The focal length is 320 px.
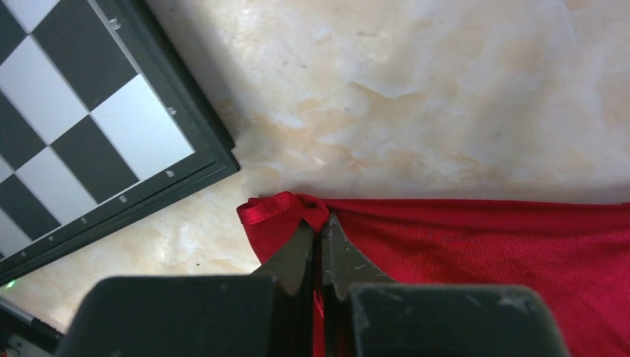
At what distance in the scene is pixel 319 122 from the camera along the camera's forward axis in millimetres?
135

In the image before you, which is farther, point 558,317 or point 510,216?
point 510,216

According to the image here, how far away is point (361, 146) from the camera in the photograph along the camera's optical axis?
0.134 m

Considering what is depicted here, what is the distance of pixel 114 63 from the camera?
0.123 meters

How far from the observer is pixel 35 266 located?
20.2 centimetres

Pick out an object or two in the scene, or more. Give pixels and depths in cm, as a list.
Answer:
- napkin (483,253): 13.3 cm

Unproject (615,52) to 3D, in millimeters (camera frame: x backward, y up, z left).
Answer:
(-100, 39, -93)

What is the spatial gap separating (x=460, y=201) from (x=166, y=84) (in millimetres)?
126

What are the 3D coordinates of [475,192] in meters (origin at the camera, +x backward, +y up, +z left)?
(-0.130, -0.006, -0.063)

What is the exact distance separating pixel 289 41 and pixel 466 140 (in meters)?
0.078

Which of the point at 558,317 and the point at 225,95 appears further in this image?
the point at 225,95

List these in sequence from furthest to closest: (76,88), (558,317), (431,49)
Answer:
(76,88), (431,49), (558,317)

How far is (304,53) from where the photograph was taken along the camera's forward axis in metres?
0.124

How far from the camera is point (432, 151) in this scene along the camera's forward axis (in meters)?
0.128

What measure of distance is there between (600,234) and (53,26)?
22.4cm

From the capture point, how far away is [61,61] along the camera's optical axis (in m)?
0.129

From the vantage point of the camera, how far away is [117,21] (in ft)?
0.381

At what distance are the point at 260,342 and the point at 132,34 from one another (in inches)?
5.03
